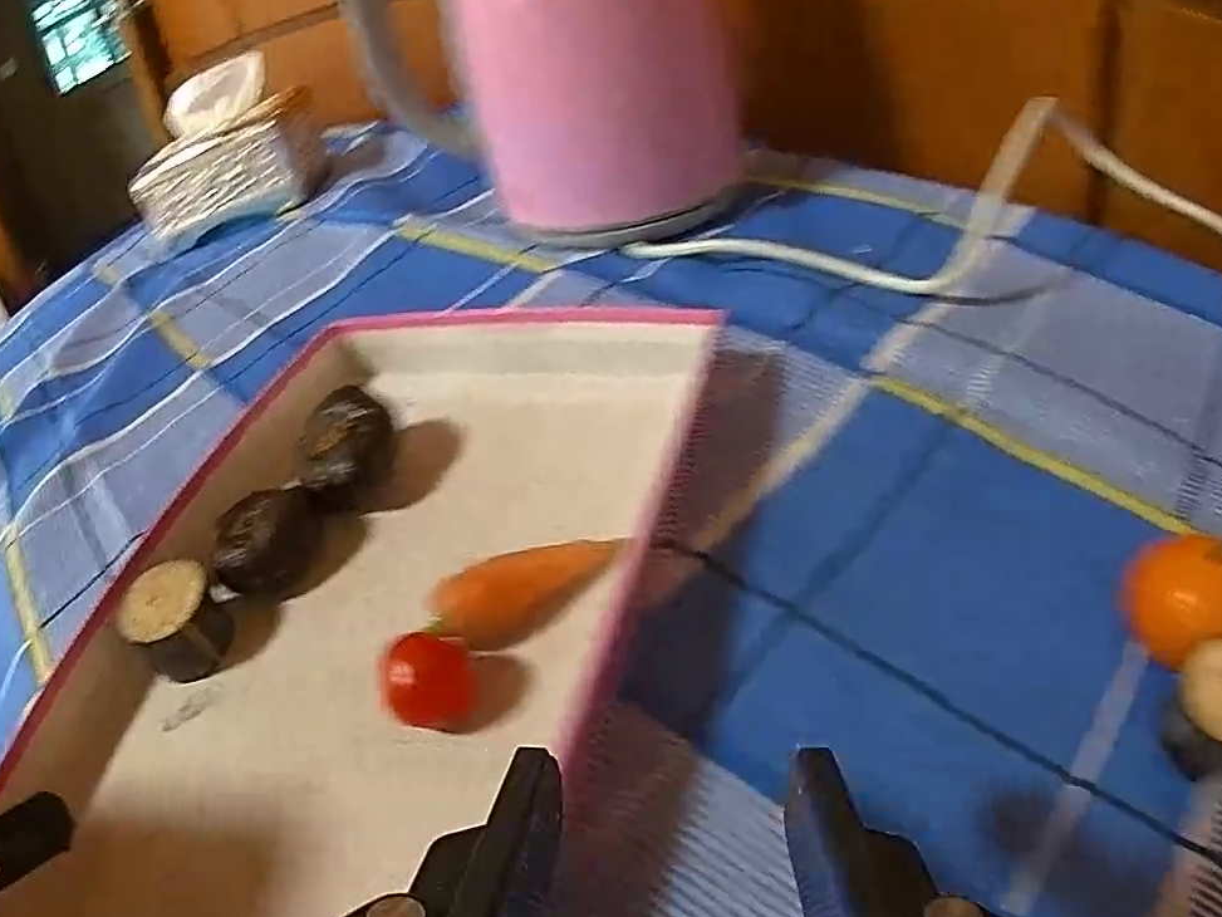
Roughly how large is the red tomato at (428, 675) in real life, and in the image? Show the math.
True size ≈ 2.4 cm
Edges: (428, 632), (428, 727)
Size in pixels = 727 − 632 = 95 px
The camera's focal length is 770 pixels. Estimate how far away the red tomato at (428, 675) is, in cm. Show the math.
Depth = focal length × true size ÷ size in pixels = 770 × 2.4 ÷ 95 = 19.5 cm
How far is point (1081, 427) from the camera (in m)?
0.254
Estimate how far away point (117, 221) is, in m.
2.905
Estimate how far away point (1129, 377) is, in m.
0.270
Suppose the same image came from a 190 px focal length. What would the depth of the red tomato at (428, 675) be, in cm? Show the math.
Depth = focal length × true size ÷ size in pixels = 190 × 2.4 ÷ 95 = 4.8 cm
